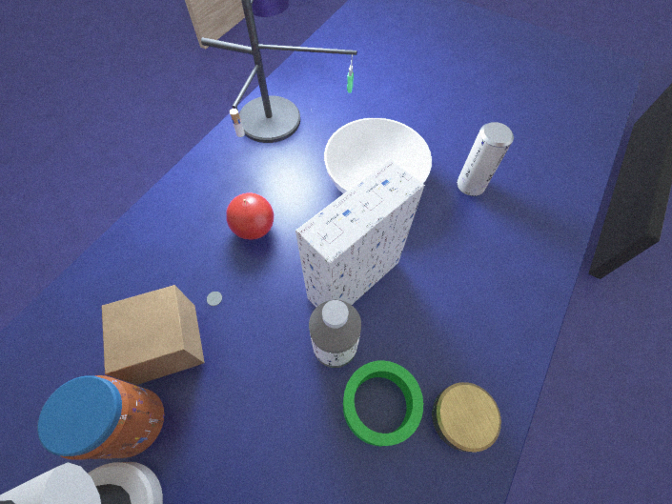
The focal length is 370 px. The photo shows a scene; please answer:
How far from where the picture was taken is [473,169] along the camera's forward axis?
63.3 centimetres

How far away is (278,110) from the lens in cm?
77.4

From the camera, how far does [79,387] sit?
1.347 feet

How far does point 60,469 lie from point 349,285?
345 mm

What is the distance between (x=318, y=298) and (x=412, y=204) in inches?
7.43

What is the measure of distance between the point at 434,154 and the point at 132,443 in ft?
2.217

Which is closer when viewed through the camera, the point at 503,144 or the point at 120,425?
the point at 120,425

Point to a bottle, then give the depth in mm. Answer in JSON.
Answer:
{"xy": [335, 332], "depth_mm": 435}

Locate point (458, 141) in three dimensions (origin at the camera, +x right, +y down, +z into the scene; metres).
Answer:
(0.252, -0.226, 0.755)

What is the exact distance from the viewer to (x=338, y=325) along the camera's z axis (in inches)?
16.51

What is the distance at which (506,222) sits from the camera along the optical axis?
66.2cm

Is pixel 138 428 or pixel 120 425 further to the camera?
pixel 138 428

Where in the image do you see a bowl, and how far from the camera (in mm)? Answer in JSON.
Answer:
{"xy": [373, 150], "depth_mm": 724}

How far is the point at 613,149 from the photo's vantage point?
0.748 metres

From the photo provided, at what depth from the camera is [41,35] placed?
1993 millimetres

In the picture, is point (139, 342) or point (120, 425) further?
point (139, 342)

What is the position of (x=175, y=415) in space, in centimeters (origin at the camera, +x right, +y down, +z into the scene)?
(-21.9, 22.5, 51.1)

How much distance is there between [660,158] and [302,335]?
1.433 meters

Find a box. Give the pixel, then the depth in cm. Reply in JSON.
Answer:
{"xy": [358, 235], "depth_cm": 40.7}

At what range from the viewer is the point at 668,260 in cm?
137.1
